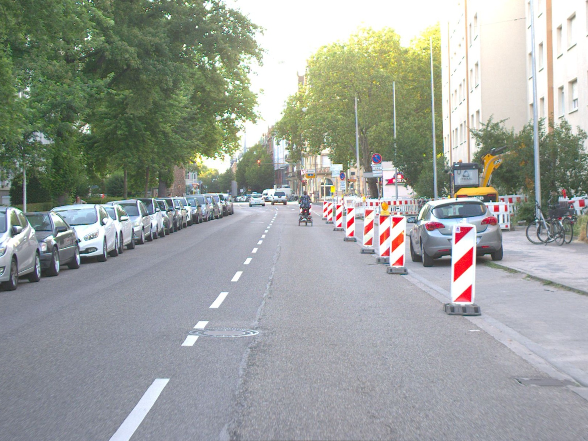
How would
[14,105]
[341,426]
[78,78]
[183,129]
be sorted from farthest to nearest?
[183,129]
[78,78]
[14,105]
[341,426]

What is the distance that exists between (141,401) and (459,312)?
784cm

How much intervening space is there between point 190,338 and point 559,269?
12.0m

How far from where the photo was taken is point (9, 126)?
30965 mm

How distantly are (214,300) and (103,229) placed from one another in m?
13.3

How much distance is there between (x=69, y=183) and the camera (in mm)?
55265

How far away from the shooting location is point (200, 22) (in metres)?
56.0

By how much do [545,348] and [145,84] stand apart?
156ft

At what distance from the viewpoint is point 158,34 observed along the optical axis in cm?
5353

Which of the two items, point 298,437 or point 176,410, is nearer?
point 298,437

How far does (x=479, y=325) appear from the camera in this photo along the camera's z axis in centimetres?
1514

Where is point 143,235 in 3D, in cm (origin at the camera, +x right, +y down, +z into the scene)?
(-460, 45, 3854)

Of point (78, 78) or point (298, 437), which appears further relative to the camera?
point (78, 78)

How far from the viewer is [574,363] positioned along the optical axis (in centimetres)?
1181

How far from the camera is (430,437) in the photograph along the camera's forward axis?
825 cm

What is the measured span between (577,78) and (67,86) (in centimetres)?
2231

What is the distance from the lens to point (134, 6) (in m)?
54.0

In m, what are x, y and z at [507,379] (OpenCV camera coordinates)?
(1.83, 1.35, 10.78)

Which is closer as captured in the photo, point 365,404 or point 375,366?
point 365,404

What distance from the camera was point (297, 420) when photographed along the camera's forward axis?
878cm

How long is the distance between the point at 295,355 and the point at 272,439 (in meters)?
4.23

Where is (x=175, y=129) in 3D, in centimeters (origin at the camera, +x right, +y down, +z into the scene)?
(-692, -532, 7395)

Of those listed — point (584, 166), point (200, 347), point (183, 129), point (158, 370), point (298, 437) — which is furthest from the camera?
point (183, 129)
